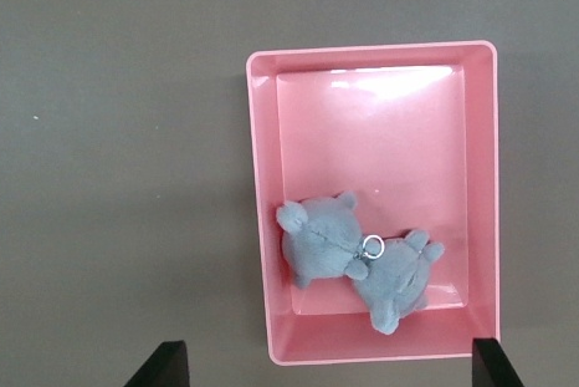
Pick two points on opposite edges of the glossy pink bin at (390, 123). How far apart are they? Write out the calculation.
Real size ≈ 24.4 cm
Edge pixels: (257, 209), (497, 197)
Size in pixels = √((497 - 257)² + (209 - 197)²) = 240 px
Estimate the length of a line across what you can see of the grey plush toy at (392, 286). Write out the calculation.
Real size ≈ 10.6 cm
Edge pixels: (370, 312), (432, 242)
Size in pixels = √((432 - 370)² + (312 - 242)²) = 94 px
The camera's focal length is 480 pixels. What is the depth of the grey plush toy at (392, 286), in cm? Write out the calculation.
Depth = focal length · real size / size in pixels = 480 · 10.6 / 94 = 54.1 cm
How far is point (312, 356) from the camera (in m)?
0.51
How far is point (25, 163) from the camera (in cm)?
57.2
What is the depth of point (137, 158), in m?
0.57
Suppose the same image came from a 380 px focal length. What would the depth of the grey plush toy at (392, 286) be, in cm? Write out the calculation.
Depth = focal length · real size / size in pixels = 380 · 10.6 / 94 = 42.9 cm
